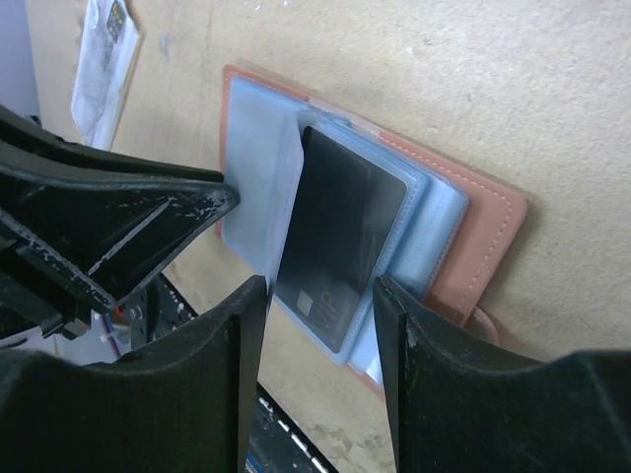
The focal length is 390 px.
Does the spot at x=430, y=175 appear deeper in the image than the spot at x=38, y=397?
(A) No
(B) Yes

(B)

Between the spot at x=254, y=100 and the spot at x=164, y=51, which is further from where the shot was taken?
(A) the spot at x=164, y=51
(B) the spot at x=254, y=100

(A)

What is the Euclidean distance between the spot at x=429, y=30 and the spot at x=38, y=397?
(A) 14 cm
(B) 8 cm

(A)

